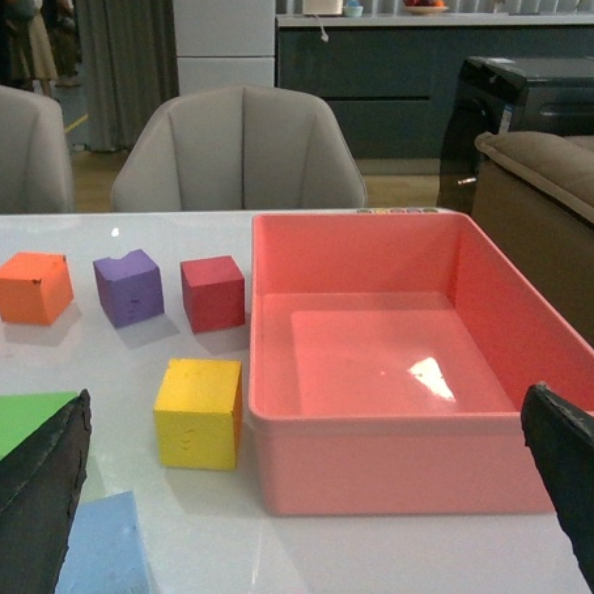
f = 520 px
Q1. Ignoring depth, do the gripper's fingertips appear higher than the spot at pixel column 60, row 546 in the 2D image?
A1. yes

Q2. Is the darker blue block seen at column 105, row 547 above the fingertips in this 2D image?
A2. no

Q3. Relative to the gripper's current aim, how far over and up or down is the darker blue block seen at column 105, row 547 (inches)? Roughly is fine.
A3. 3 left and 8 down

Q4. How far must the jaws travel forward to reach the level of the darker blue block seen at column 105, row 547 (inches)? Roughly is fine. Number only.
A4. 4

